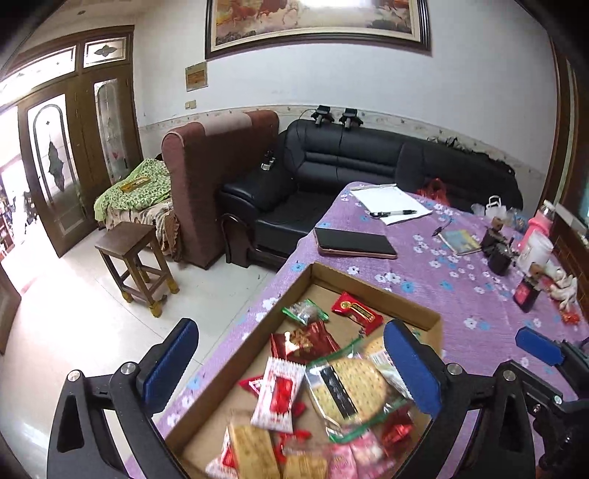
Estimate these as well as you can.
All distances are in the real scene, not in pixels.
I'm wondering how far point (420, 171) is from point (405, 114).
It comes to 0.48 m.
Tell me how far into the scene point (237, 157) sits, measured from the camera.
Approximately 1.31 m.
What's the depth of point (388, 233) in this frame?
Roughly 0.46 m.
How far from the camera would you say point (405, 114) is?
Approximately 1.23 m.
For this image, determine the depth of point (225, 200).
Its depth is about 1.26 m.
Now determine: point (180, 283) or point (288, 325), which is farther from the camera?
That's point (180, 283).
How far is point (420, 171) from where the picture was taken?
1.18 m.
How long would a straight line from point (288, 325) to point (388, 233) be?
Looks like 0.32 m.
